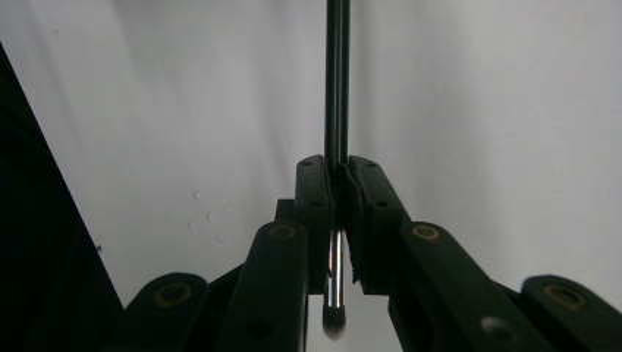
1. Tell me: point (44, 244) or point (128, 19), which is nearer the camera?
point (128, 19)
2. How far does the camera sit from point (78, 292)? Report lengths in centimeters. Leave out the unit.
17.0
3. depth check: point (364, 50) vs point (68, 295), which is farther
point (68, 295)
4. Quick one: depth of point (156, 35)? Report lengths in centimeters. Leave out the unit.
13.7
